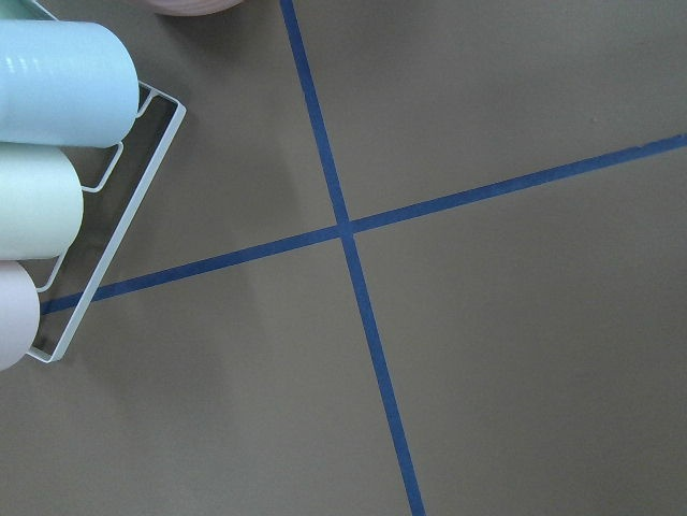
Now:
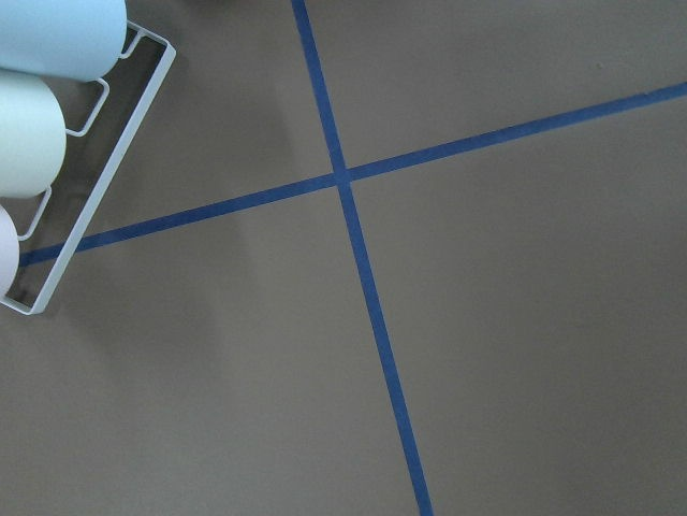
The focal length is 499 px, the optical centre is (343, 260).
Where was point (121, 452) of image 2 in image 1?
[134, 493]
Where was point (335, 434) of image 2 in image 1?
[339, 478]
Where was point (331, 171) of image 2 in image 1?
[334, 223]
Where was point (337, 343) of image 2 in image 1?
[341, 389]
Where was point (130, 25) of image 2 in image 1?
[143, 86]
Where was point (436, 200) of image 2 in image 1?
[436, 251]
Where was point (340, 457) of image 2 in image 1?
[344, 500]
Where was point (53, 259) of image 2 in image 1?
[71, 309]
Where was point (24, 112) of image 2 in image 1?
[44, 184]
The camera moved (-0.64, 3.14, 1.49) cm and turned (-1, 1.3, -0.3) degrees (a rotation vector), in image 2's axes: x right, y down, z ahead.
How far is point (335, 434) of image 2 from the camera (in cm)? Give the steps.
Match in image 1: (339, 478)
Lens distortion: small
With the camera's turn undone = (339, 478) rotated by (1, -1.3, 0.3) degrees = (327, 468)
Disparity in y = 468 - 434 = 34 px
Pixels from centre = 468 - 260 = 208 px
Depth = (focal length * move down - pixels from centre * move ahead) / disparity = (499 * 3.14 - 208 * 1.49) / 34 = (1566.86 - 309.92) / 34 = 1256.94 / 34 = 37.0 cm
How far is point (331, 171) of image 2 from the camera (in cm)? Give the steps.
Match in image 1: (334, 223)
Lens distortion: small
With the camera's turn undone = (334, 223) rotated by (1, -1.3, 0.3) degrees = (323, 214)
Disparity in y = 214 - 171 = 43 px
Pixels from centre = 214 - 260 = -46 px
Depth = (focal length * move down - pixels from centre * move ahead) / disparity = (499 * 3.14 - (-46) * 1.49) / 43 = (1566.86 - (-68.54)) / 43 = 1635.4 / 43 = 38.0 cm
